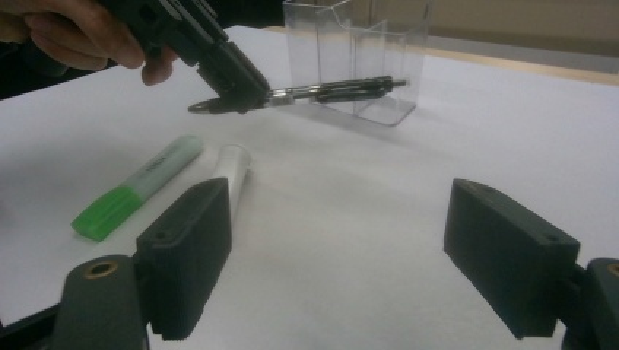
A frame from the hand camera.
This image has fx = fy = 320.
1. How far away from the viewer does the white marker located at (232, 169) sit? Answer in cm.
23.2 centimetres
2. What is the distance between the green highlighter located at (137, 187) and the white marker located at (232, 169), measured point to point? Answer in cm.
7.4 centimetres
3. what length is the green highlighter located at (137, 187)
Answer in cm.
11.7 centimetres
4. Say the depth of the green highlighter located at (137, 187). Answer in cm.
23.7 centimetres
